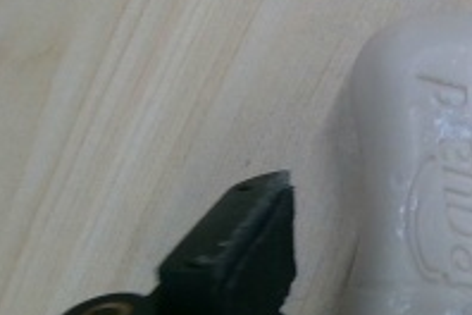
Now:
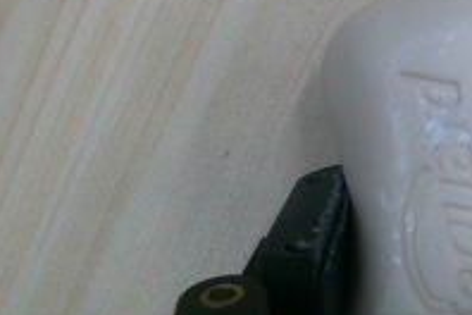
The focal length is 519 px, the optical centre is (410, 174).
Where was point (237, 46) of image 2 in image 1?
[258, 70]
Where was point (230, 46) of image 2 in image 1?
[252, 70]
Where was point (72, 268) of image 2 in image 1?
[111, 265]
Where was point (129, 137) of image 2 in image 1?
[164, 149]
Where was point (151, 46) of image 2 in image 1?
[184, 71]
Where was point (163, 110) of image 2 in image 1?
[193, 126]
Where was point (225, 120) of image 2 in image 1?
[246, 133]
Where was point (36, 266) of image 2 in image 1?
[80, 263]
